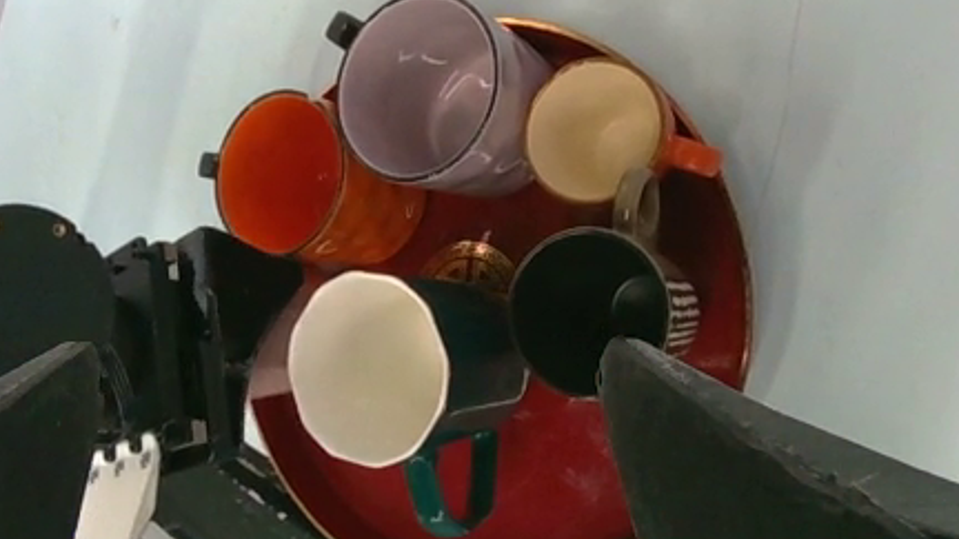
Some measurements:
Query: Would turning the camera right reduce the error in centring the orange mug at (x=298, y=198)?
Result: No.
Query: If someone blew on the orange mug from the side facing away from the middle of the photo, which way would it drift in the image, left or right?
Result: Right.
